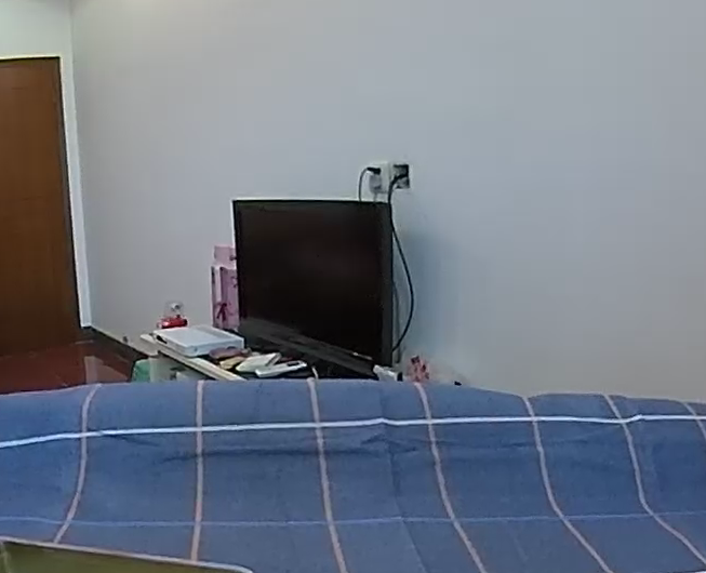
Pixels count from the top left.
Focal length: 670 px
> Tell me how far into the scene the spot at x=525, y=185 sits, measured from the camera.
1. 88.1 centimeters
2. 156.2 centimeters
2
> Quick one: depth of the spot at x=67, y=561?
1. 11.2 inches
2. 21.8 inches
1
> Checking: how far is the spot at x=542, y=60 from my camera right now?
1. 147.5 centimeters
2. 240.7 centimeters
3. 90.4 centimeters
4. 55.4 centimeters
1
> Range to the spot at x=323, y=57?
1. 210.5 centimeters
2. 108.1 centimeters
1
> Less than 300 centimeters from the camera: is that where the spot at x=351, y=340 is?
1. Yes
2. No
1
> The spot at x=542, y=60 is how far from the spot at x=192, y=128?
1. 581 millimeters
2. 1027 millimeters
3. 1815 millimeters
3
